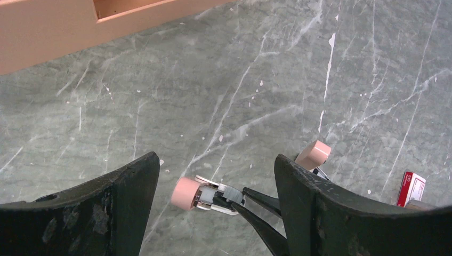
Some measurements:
camera to the strip distance pls
approximately 23.7 centimetres
In the real world, how wide is the red-and-white staple box?
approximately 3.7 centimetres
What depth does the camera see the red-and-white staple box at?
approximately 36.4 centimetres
